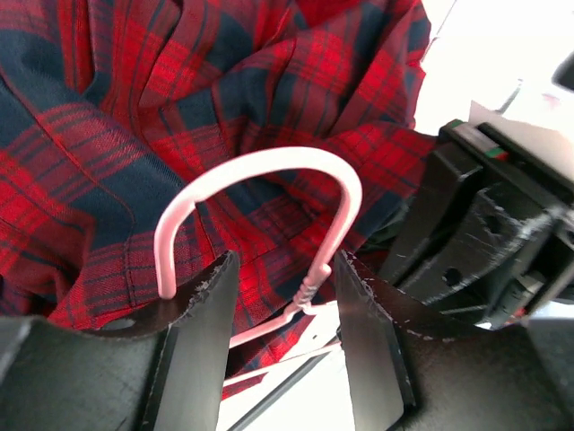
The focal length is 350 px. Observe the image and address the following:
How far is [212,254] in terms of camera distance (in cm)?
19.7

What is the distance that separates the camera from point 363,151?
254 mm

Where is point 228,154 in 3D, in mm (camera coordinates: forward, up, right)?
(269, 49, -47)

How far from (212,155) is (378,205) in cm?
12.9

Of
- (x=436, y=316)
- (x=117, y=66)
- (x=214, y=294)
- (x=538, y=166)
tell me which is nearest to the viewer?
(x=436, y=316)

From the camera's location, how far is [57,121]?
165 millimetres

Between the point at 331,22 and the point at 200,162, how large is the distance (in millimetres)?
150

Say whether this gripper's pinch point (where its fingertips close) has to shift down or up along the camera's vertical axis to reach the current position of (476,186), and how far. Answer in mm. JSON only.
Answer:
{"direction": "up", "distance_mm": 32}

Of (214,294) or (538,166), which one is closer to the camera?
(214,294)

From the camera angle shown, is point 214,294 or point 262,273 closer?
point 214,294

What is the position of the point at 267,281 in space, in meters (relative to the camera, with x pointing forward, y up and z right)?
(0.236, -0.042, -0.015)

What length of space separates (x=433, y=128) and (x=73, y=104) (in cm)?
42.5

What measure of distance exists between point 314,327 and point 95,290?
22.2 centimetres

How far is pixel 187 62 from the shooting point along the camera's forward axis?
0.247 m

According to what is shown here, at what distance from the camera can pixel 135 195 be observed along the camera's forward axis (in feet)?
0.584

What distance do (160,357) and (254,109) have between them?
0.221 metres

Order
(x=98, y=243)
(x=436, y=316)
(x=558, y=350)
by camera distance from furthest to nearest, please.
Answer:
(x=98, y=243), (x=436, y=316), (x=558, y=350)

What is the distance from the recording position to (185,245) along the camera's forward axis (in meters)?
0.184

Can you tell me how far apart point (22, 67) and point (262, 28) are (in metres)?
0.185

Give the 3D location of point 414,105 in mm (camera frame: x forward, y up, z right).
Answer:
(316, 102, 113)

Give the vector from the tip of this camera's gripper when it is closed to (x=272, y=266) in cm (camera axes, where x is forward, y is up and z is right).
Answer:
(9.4, -1.5, -1.1)

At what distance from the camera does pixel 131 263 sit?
0.540ft

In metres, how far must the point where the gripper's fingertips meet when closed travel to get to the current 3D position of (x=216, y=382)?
0.058

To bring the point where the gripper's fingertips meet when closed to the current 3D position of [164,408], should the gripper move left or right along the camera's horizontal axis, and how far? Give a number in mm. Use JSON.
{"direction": "left", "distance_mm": 23}

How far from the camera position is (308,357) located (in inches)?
13.05

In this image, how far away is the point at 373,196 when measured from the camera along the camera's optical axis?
0.854 feet

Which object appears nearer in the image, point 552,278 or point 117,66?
point 552,278
